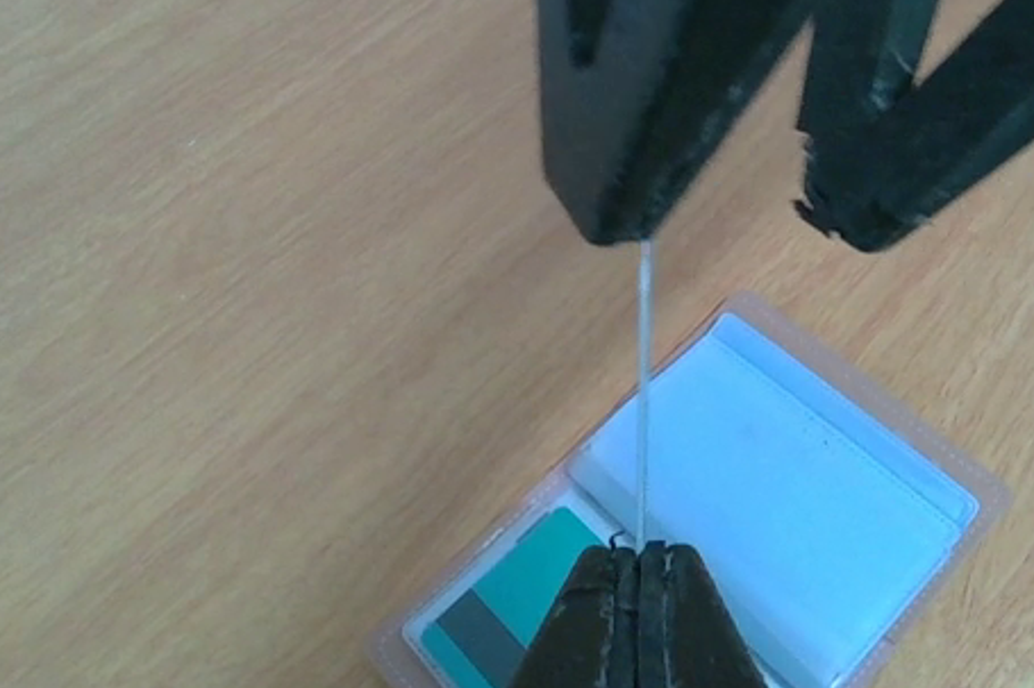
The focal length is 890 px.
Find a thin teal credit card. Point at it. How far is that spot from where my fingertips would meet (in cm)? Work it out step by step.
Where the fingertips would meet: at (639, 599), depth ~ 9.5 cm
Thin teal credit card: at (476, 641), depth ~ 23.7 cm
Forward = object depth - fingertip depth = 23.7 - 9.5 = 14.2 cm
Right of the fingertips ~ -4.3 cm
Down from the fingertips ~ 6.2 cm
Distance = sqrt(forward**2 + right**2 + down**2) = sqrt(14.2**2 + (-4.3)**2 + 6.2**2) = 16.1 cm
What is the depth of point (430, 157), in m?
0.353
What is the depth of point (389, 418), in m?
0.287
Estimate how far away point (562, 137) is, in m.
0.082
